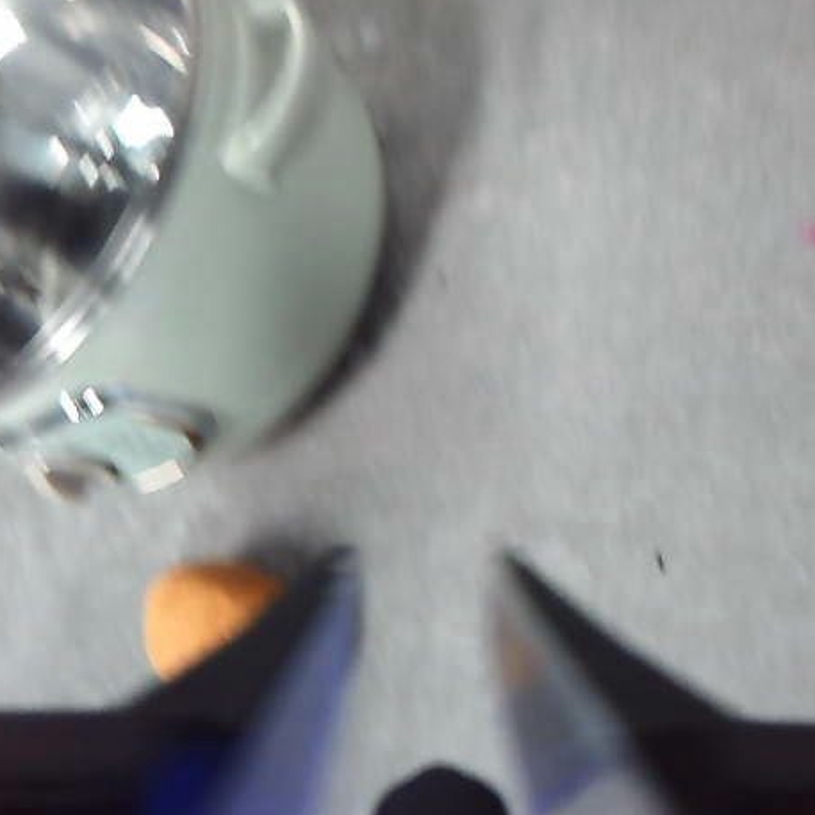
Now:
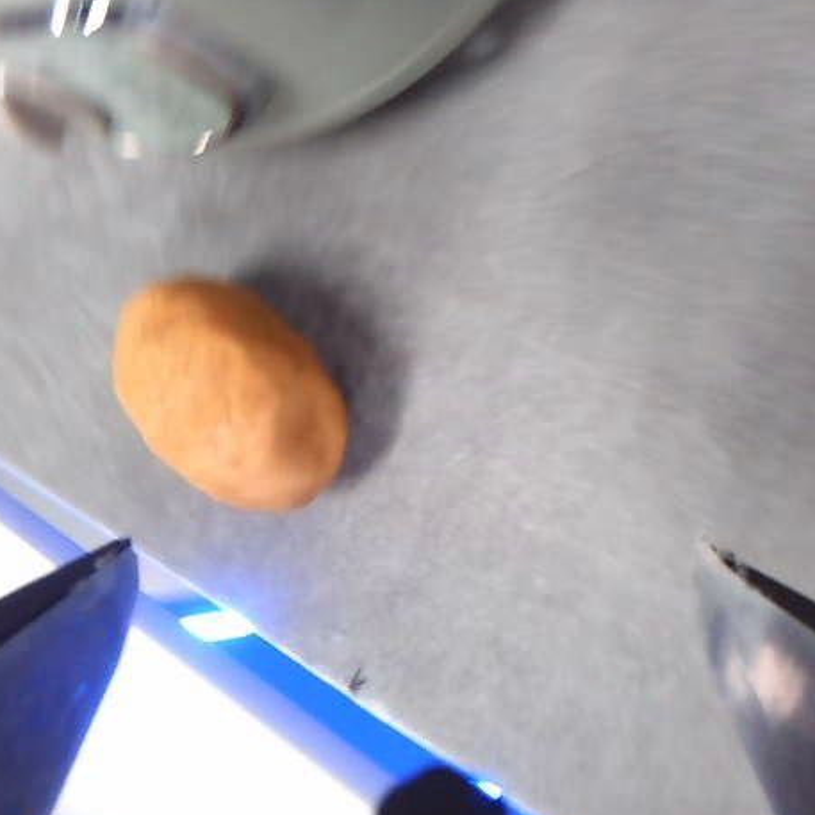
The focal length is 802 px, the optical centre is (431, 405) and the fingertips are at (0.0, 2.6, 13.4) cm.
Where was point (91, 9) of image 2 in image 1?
[87, 402]
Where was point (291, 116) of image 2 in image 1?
[235, 432]
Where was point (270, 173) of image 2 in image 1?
[242, 477]
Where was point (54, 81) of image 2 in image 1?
[75, 453]
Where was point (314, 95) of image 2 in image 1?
[243, 412]
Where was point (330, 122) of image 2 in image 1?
[264, 427]
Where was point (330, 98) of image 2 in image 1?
[255, 412]
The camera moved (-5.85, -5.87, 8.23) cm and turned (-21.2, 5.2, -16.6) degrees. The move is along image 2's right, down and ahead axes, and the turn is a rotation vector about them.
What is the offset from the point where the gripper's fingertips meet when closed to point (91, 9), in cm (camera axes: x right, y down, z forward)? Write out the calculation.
In image 1: (87, 402)
Lens distortion: small
With the camera's turn undone = (87, 402) rotated by (21.2, -5.2, 16.6) degrees = (21, -43)
Shift in x = 21 - 91 = -70 px
Pixels from centre = 21 - 431 = -410 px
Depth = (focal length * move right - pixels from centre * move ahead) / shift = (802 * (-5.85) - (-410) * 8.23) / (-70) = (-4691.7 - (-3374.3)) / (-70) = -1317.4 / (-70) = 18.8 cm
Right of the camera = (x - centre x) * depth / focal length = (91 - 431) * 18.8 / 802 = -8.0 cm
Down from the camera = (y - centre y) * depth / focal length = (9 - 405) * 18.8 / 802 = -9.3 cm
From the fingertips = (right, down, depth) - fingertips = (-8.0, -9.3, 18.8) - (0.0, 2.6, 13.4) = (-8.0, -11.9, 5.4) cm
Between the fingers? no
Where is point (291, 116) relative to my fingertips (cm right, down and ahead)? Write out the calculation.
In image 1: (235, 432)
Lens distortion: small
With the camera's turn undone = (235, 432) rotated by (21.2, -5.2, 16.6) degrees = (185, 48)
Shift in x = 185 - 291 = -106 px
Pixels from centre = 185 - 431 = -246 px
Depth = (focal length * move right - pixels from centre * move ahead) / shift = (802 * (-5.85) - (-246) * 8.23) / (-106) = (-4691.7 - (-2024.58)) / (-106) = -2667.12 / (-106) = 25.2 cm
Right of the camera = (x - centre x) * depth / focal length = (291 - 431) * 25.2 / 802 = -4.4 cm
Down from the camera = (y - centre y) * depth / focal length = (116 - 405) * 25.2 / 802 = -9.1 cm
From the fingertips = (right, down, depth) - fingertips = (-4.4, -9.1, 25.2) - (0.0, 2.6, 13.4) = (-4.4, -11.7, 11.8) cm
Between the fingers? no
